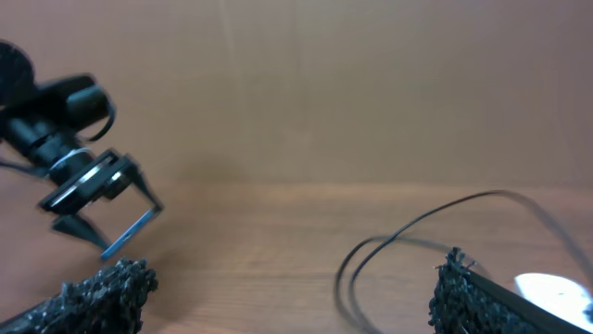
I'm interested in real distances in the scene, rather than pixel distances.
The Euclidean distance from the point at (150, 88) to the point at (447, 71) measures 63.2 centimetres.
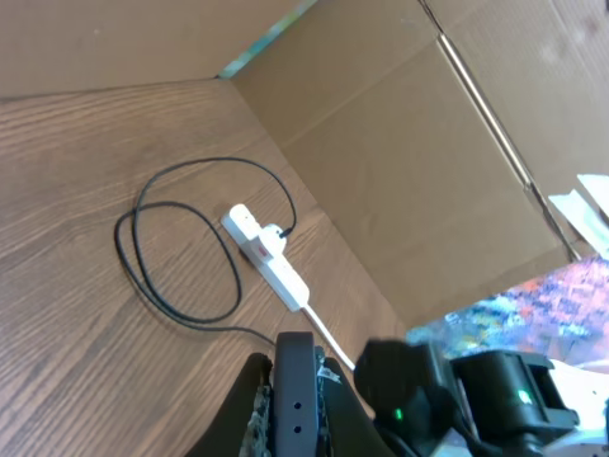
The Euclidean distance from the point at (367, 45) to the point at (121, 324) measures 76.4 centimetres.
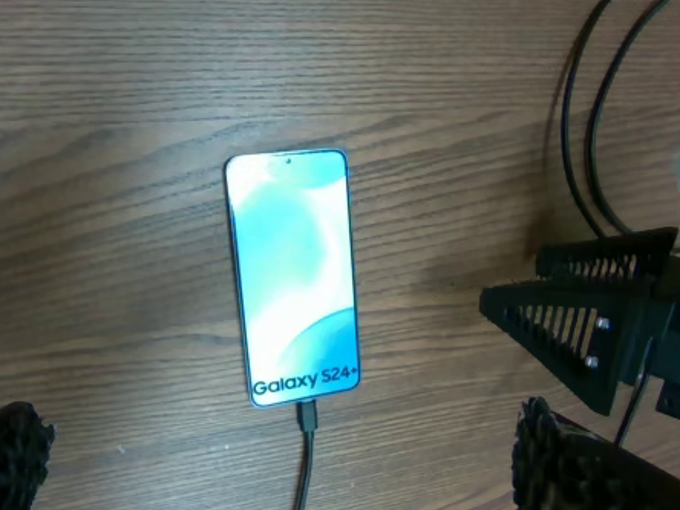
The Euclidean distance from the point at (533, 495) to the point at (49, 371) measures 27.0 centimetres.
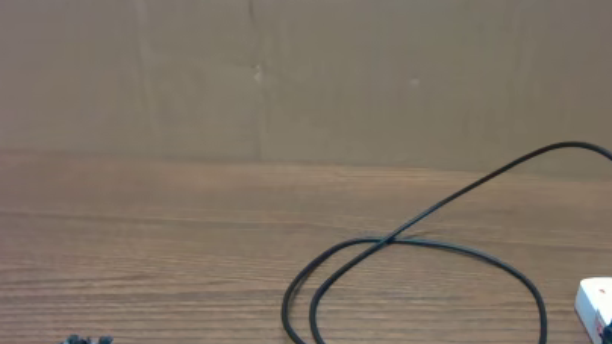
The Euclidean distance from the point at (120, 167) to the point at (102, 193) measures 7.5 centimetres.
